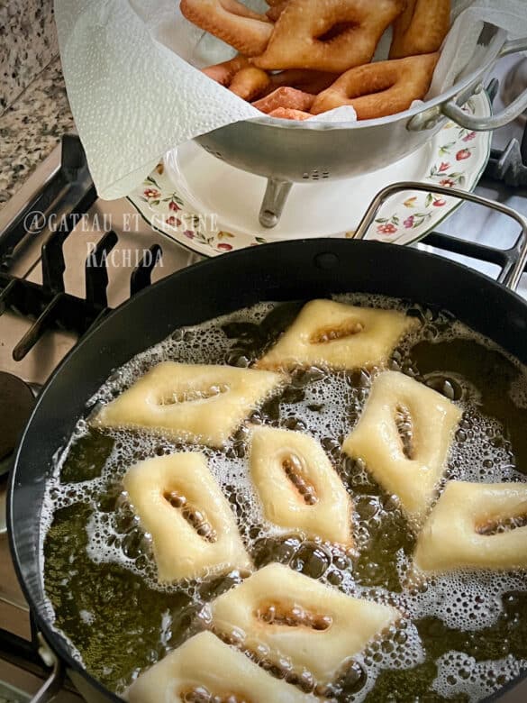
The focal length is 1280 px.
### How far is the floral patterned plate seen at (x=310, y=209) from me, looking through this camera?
Maybe 87.5 cm.

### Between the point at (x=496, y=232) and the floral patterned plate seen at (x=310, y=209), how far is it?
13.4 cm or so.

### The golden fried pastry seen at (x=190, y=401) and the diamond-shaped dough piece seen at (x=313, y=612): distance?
Estimated: 15.6 cm.

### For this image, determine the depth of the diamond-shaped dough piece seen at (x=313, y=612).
The diamond-shaped dough piece seen at (x=313, y=612) sits about 64.9 cm away.

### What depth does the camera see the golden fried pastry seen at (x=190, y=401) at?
Depth: 74.4 cm.

